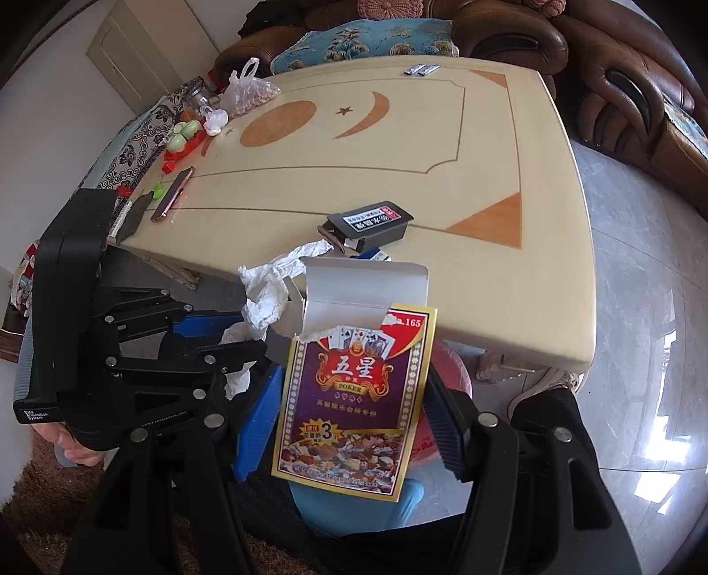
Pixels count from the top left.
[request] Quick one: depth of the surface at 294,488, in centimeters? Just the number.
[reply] 41.1
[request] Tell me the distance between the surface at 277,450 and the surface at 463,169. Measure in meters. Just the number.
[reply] 0.404
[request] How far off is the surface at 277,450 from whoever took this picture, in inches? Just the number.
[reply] 4.3
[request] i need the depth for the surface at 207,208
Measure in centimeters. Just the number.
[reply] 47.7
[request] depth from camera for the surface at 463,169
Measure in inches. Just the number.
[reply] 13.5
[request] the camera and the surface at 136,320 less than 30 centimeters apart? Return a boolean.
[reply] True
